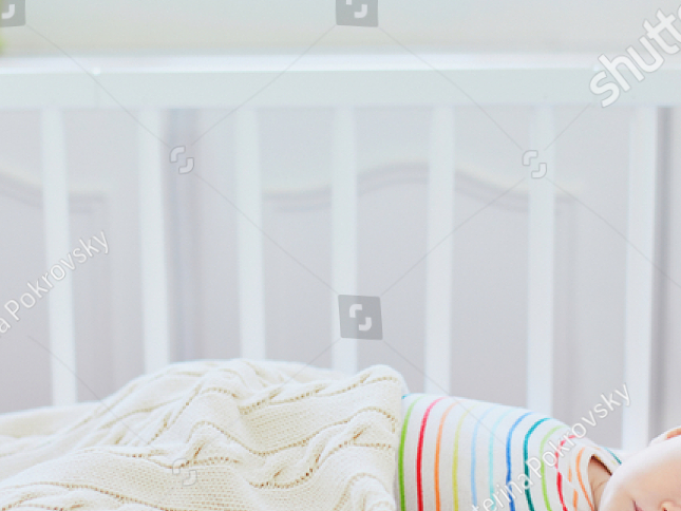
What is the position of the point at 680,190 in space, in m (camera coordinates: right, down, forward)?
(0.42, -0.08, 1.55)

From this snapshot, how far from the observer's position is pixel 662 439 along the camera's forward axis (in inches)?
40.7

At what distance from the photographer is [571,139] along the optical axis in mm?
1549

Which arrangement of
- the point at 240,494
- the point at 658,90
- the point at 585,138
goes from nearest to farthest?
the point at 240,494
the point at 658,90
the point at 585,138

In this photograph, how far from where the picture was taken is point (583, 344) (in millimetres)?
1584

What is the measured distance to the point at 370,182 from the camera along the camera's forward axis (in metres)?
1.58

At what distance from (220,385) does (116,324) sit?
608mm

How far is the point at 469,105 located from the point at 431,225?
120 millimetres

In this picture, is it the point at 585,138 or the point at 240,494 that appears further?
the point at 585,138

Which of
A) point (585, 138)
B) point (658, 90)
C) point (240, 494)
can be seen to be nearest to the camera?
point (240, 494)

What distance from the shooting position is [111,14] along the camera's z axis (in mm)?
1827

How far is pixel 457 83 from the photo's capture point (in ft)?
3.94

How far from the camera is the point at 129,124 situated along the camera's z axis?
5.16 ft

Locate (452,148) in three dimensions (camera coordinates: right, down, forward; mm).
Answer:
(110, -104, 1231)

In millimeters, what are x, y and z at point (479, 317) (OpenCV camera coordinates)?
(180, 81, 1602)

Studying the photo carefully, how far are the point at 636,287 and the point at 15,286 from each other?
81cm

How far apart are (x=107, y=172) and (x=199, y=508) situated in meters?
0.73

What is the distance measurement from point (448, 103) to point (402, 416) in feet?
1.06

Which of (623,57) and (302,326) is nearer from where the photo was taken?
(623,57)

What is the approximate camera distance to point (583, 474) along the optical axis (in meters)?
1.03

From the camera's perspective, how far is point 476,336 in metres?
1.61

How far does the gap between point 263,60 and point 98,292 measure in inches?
14.2
